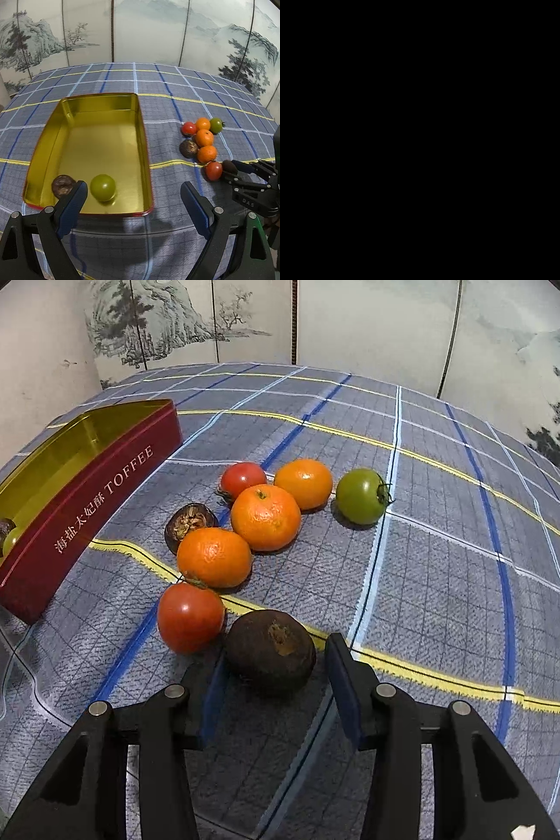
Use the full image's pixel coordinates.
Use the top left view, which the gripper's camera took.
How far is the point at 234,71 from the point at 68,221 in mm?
1208

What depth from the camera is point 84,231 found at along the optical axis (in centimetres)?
13.6

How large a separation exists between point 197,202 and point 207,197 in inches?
5.35

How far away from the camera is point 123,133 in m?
0.26

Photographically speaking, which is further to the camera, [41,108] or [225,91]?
[225,91]

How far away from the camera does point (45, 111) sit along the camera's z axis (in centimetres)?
29.3

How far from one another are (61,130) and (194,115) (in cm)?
32.3

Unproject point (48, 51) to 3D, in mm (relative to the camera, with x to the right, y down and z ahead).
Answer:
(-812, -824, 787)

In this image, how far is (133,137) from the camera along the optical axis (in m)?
0.25

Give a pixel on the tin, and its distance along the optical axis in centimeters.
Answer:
(144, 137), 20.5 centimeters

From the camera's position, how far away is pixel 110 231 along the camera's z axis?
14.2 cm

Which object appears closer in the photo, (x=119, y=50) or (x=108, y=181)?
(x=108, y=181)

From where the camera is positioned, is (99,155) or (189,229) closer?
(189,229)

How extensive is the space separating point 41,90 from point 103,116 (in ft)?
1.11

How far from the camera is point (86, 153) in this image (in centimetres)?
22.2

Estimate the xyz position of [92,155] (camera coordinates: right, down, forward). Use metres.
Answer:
(-0.084, 0.027, 0.220)

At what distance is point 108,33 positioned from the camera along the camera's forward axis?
0.67m

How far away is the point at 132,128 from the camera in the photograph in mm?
269
